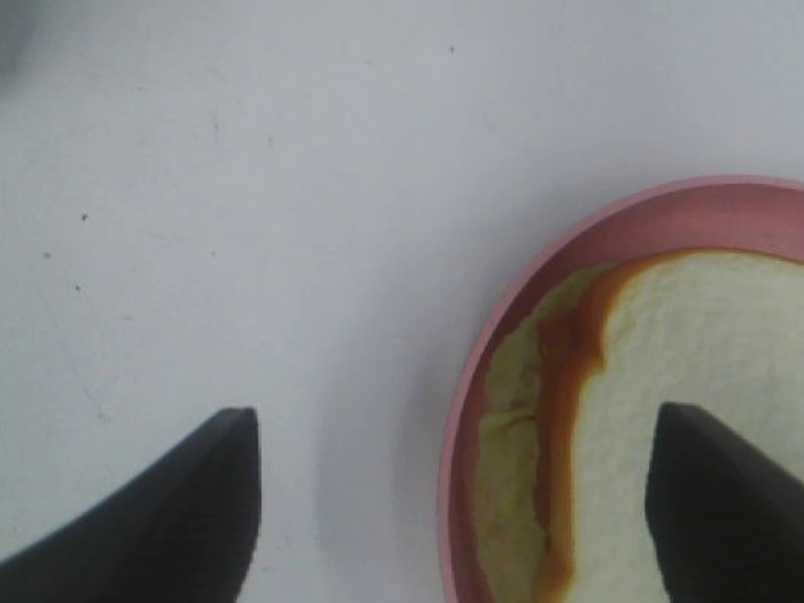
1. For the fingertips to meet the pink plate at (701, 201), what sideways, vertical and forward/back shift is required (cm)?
right 8.6 centimeters / up 0.1 centimeters / forward 14.7 centimeters
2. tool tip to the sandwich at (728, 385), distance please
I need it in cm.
12.5 centimeters
